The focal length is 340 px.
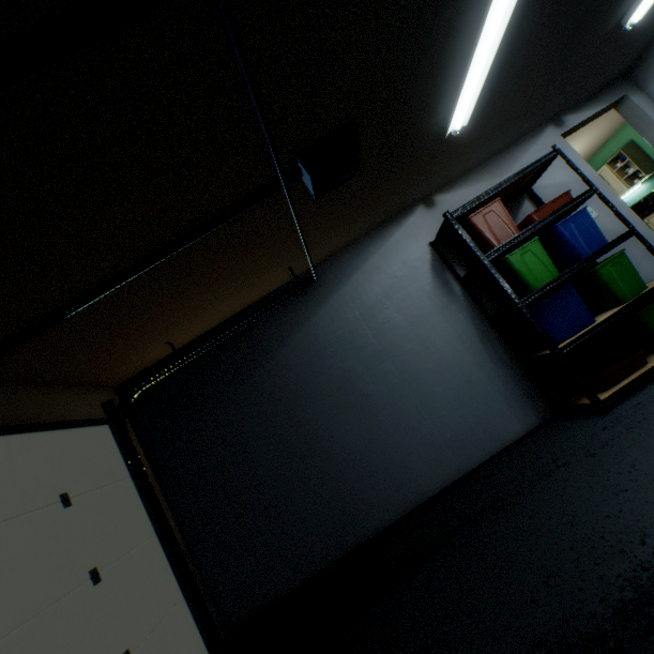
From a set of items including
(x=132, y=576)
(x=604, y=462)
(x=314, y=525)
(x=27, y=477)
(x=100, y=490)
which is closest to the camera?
(x=604, y=462)

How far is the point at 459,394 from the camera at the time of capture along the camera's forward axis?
3.23 meters

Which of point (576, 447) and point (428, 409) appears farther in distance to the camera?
point (428, 409)

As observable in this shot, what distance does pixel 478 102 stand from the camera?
2.64 meters

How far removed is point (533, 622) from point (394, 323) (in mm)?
2407

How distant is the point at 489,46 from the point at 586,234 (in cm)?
174

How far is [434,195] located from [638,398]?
254 cm

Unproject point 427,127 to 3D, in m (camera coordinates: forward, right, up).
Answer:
(2.56, 0.76, 1.50)

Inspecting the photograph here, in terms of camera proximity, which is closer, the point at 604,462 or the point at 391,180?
the point at 604,462

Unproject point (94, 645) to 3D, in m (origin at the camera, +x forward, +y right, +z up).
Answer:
(1.98, -1.32, -1.81)

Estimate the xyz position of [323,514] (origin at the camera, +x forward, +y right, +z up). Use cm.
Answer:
(312, -3, -170)

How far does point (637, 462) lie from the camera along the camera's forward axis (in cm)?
181

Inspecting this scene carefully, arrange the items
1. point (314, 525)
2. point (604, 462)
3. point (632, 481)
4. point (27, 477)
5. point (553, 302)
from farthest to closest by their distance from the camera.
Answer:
point (314, 525) → point (553, 302) → point (27, 477) → point (604, 462) → point (632, 481)

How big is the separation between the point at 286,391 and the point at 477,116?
295 cm

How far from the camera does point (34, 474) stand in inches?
87.8

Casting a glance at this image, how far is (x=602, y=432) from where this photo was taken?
7.59 ft

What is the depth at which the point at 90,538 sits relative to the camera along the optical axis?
2.33m

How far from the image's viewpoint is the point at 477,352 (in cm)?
330

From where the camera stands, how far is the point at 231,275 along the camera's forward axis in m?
2.87

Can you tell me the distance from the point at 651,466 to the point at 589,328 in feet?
4.11

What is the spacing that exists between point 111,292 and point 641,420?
3495 mm

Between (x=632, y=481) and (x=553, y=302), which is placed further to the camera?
(x=553, y=302)

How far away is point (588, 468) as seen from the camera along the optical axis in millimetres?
2037
